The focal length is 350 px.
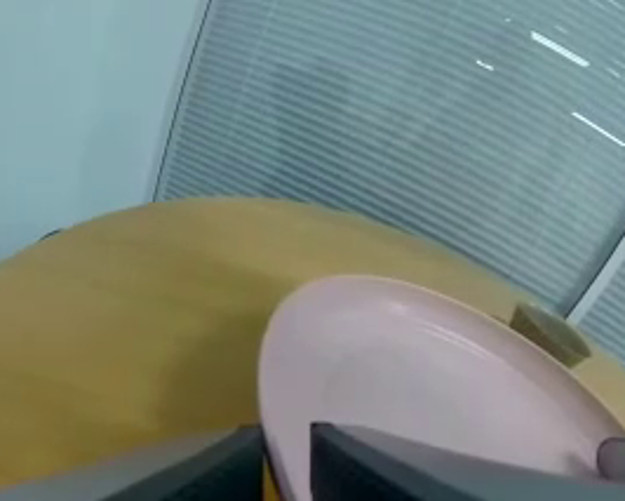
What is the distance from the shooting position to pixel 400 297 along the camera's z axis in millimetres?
228

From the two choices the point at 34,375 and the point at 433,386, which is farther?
the point at 433,386

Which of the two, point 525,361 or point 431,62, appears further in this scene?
point 431,62

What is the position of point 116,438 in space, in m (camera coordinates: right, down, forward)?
(-0.082, 0.080, 0.126)

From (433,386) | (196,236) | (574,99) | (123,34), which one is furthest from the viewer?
(123,34)

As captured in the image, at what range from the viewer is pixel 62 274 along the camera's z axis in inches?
7.52

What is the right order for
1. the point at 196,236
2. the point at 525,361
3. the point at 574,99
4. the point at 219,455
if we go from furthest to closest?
the point at 574,99 > the point at 196,236 > the point at 525,361 > the point at 219,455

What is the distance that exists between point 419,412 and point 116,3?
0.912 m

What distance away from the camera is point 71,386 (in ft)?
0.444

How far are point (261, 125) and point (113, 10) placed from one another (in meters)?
0.430

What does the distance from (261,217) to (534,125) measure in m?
0.569

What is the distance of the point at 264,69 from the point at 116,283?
0.669 meters

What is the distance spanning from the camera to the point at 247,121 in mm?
770

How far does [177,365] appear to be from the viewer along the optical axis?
176mm

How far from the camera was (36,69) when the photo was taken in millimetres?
566

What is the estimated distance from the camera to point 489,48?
596 mm

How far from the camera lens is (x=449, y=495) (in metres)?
0.064

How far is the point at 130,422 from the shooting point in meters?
0.136

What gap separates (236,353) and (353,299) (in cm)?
7.8

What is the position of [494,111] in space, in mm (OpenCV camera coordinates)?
(354, -268, 629)

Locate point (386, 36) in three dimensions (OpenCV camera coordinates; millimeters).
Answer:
(152, -425, 643)

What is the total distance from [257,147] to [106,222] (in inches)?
22.26

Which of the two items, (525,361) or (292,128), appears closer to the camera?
(525,361)
